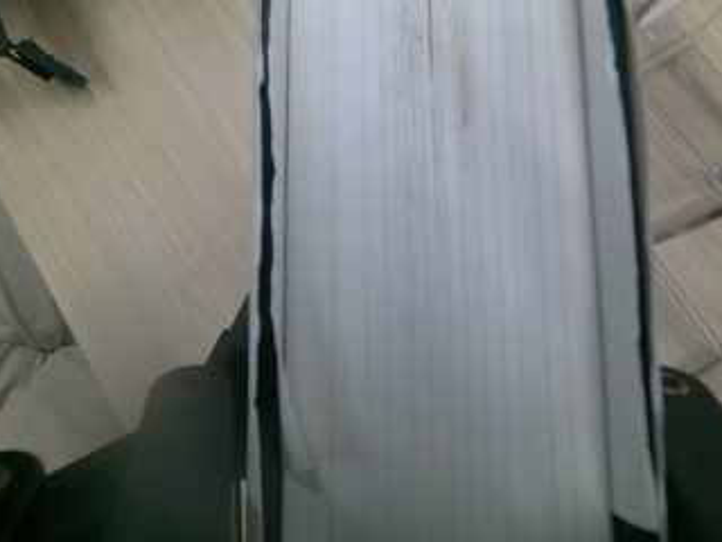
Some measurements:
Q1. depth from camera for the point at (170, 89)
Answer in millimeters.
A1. Maybe 317 millimeters.

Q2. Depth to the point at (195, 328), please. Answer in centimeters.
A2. Somewhere near 29.2 centimeters.

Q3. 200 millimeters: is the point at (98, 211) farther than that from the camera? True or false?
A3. true

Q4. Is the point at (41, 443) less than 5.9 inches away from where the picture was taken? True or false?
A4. false

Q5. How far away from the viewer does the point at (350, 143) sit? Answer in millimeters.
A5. 65 millimeters.

